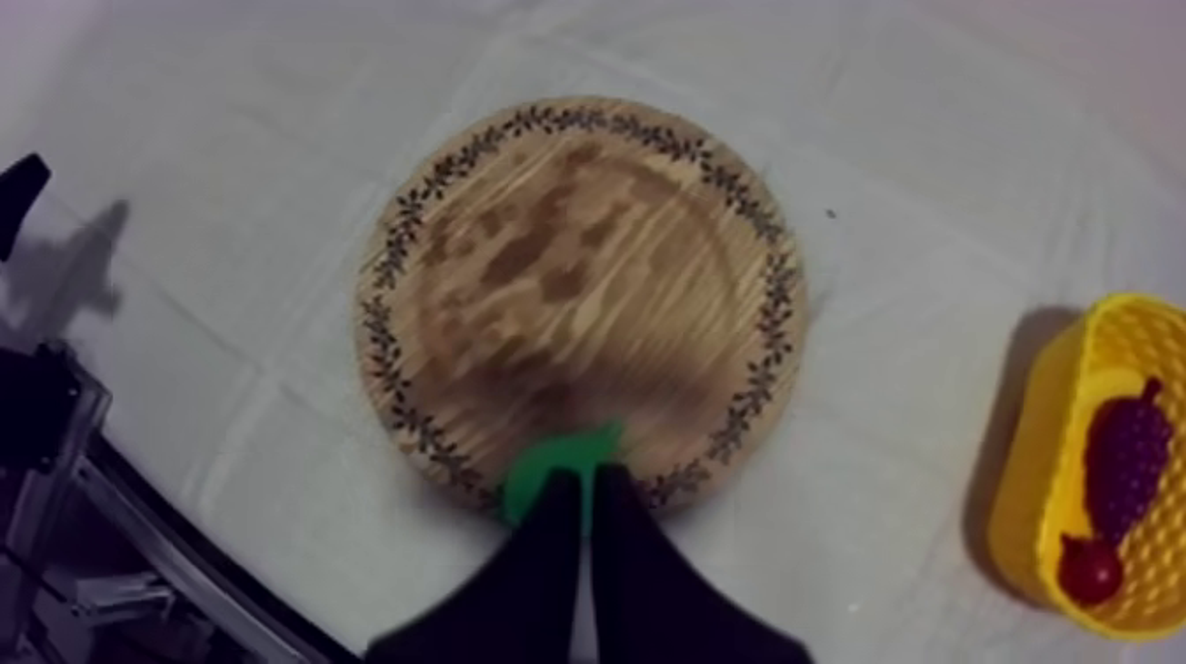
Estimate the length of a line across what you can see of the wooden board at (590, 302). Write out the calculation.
Actual size: about 30.4 cm
Endpoints: (357, 302), (805, 302)
Size in the image = 805 - 357 = 448 px
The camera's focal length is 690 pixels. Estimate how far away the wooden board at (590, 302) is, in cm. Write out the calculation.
Depth = focal length * actual size / size in the image = 690 * 30.4 / 448 = 46.8 cm
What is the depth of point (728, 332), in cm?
44.4
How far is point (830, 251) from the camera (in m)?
0.46
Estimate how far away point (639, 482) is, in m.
0.42
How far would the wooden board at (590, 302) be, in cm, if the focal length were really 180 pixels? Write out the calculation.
Depth = focal length * actual size / size in the image = 180 * 30.4 / 448 = 12.2 cm
